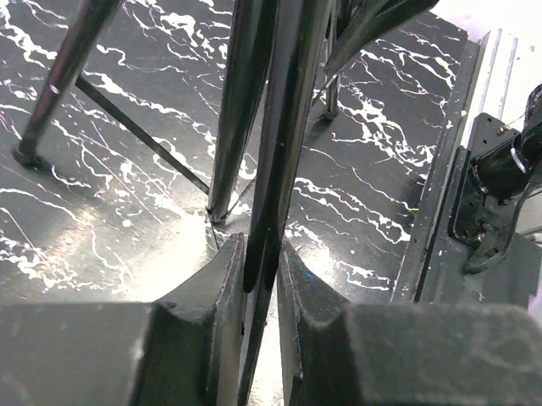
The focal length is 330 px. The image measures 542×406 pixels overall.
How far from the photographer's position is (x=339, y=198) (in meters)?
0.355

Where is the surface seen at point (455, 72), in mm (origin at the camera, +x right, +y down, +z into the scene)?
(272, -191, 469)

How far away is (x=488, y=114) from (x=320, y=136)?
0.819 ft

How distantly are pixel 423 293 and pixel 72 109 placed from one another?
0.402 metres

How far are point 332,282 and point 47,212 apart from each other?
0.267 metres

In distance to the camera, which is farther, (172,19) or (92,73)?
(172,19)

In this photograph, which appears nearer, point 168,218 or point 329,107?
point 168,218

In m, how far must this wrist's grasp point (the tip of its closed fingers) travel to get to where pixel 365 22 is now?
0.132

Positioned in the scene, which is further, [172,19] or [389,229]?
[172,19]

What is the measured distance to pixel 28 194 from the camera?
0.291 metres

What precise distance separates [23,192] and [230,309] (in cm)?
30.4

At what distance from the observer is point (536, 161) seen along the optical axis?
12.30 inches

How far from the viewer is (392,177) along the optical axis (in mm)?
379

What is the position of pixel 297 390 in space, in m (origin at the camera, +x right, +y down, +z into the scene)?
(0.007, 0.039, 0.069)

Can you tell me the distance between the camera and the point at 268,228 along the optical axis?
0.363 feet

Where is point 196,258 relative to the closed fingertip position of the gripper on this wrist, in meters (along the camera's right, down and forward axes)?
(-0.060, 0.030, 0.152)

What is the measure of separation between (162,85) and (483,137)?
0.403 meters

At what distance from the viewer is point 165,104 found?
0.353m

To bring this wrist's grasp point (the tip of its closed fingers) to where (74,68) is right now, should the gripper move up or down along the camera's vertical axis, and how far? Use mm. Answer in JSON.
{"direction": "up", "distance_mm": 90}

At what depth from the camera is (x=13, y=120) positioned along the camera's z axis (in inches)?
12.33

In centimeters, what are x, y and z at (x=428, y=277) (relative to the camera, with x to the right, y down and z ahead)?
(17.3, 7.6, 34.7)

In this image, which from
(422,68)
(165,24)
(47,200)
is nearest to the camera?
(47,200)

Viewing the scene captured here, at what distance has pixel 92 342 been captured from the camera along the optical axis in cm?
3.1

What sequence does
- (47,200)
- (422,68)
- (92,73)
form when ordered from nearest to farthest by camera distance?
(47,200), (92,73), (422,68)

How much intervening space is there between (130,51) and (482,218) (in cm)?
44.1

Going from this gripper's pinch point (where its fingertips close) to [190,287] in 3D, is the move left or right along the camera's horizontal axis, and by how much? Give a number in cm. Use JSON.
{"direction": "left", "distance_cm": 1.8}

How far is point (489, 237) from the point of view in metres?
0.367
